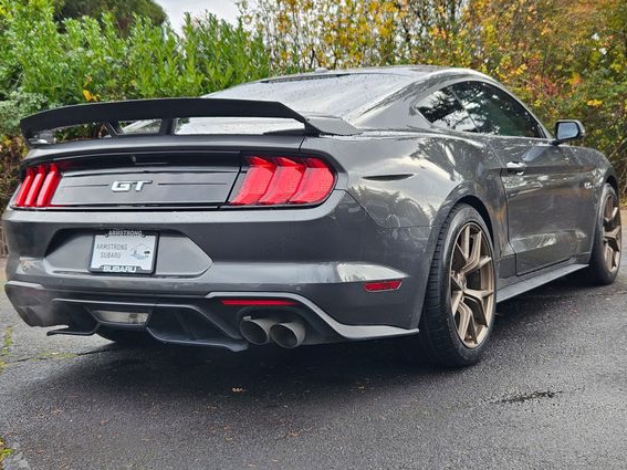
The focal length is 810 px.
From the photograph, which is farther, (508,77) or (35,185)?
(508,77)

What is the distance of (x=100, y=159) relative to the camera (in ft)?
11.2

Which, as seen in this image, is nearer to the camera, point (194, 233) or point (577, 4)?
point (194, 233)

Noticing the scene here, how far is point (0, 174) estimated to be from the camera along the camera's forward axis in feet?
28.6

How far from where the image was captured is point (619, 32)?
13788 mm

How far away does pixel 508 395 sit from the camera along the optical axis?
3.34 metres

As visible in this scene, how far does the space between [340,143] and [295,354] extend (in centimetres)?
137

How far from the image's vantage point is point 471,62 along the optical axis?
11.6 m

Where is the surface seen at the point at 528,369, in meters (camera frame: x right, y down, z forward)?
(0.98, 0.61, 3.71)

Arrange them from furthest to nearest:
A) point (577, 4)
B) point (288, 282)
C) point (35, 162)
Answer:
point (577, 4), point (35, 162), point (288, 282)

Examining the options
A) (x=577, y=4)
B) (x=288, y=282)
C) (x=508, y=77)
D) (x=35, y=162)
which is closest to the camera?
(x=288, y=282)

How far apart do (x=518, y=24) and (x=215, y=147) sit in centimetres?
1151

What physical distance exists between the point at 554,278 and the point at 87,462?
306 cm

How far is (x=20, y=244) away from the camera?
11.7 feet

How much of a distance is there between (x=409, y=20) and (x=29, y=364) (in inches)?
395

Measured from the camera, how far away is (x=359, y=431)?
2.99 meters

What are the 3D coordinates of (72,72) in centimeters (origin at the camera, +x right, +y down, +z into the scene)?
(-268, -180, 901)

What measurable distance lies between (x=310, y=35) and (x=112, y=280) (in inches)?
342

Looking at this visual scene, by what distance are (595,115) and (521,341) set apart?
8.03 m

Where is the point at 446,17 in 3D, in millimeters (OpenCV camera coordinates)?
(2189, -3593, 13378)

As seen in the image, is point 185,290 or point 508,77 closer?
point 185,290

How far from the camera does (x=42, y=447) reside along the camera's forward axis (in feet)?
9.66

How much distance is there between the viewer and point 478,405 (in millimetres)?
3232
